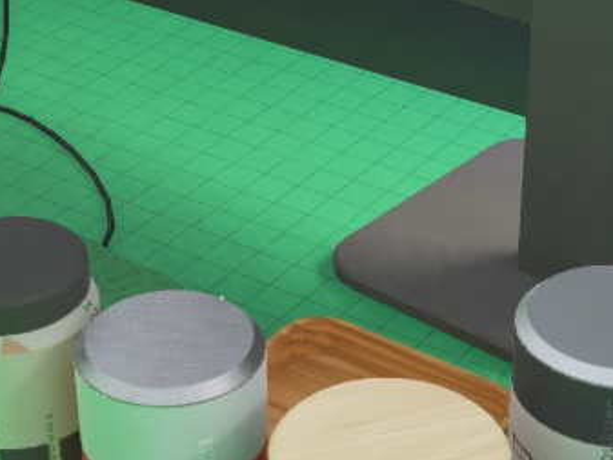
The distance between the lens and the spot at pixel 126,84 is 103.3cm.
Ranking the spot at pixel 115,379 and the spot at pixel 421,295 by depth, the farther comes out as the spot at pixel 421,295.
Going straight from the can near 612,433 to the spot at pixel 217,388 covers 14.0cm.
The can near 612,433 lies at roughly 61.7cm from the camera.
The spot at pixel 519,130 has a depth from the camera of 98.1cm.
The distance separating the spot at pixel 421,295 and the spot at pixel 115,379 is roughly 26.8cm.
A straight line from the spot at pixel 126,84 to the spot at pixel 126,17 would be 9.4cm long.
